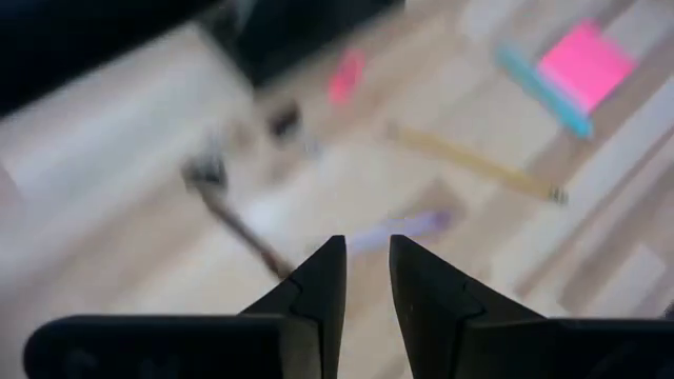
Input: How far should you strafe to line up with the brown pen at (x=241, y=232) (inches)? Tell me briefly.
Output: Just about 3.7 inches to the left.
Input: Estimate depth: the brown pen at (x=241, y=232). I need it in inches. Tell me briefly.
Output: Estimated at 11.4 inches.
